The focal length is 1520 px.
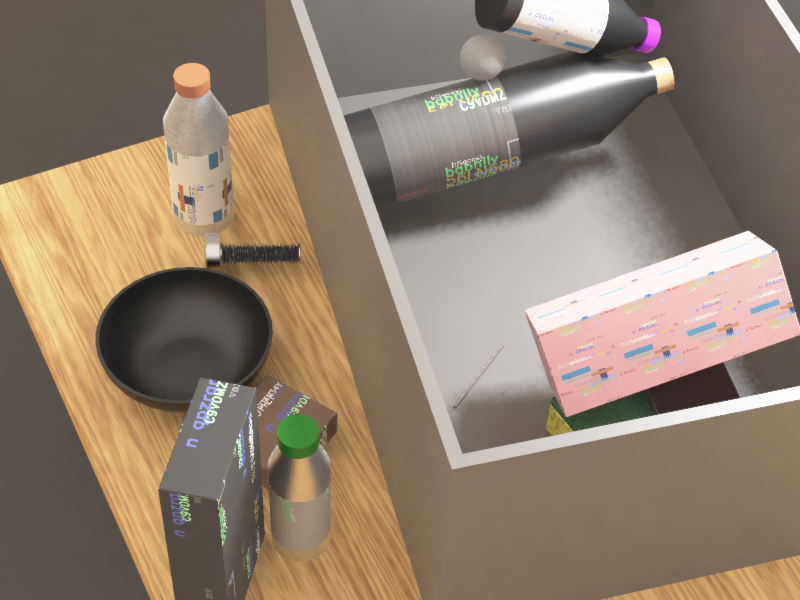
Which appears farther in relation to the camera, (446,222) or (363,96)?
(363,96)

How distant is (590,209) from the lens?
1.421 meters

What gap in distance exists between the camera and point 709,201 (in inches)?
56.43

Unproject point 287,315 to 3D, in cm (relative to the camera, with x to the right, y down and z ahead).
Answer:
(-9.8, 1.4, 132.8)

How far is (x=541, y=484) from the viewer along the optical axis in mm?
1006

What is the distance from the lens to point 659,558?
1.130 m

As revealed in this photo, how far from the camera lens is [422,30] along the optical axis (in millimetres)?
1471

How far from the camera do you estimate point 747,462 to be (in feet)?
3.465

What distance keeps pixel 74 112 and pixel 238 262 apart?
160.7 cm

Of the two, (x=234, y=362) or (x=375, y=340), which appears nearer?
(x=375, y=340)

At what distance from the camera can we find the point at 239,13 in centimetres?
305.6

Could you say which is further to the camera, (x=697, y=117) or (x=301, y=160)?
(x=697, y=117)

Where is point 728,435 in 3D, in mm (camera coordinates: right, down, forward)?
(220, 91, 1022)

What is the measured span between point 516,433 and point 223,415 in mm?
314

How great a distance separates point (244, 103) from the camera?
113.54 inches

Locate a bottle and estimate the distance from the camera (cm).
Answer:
(571,24), 130.0 cm

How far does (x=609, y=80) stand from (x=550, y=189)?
137 mm

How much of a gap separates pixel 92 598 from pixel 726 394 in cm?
124.9
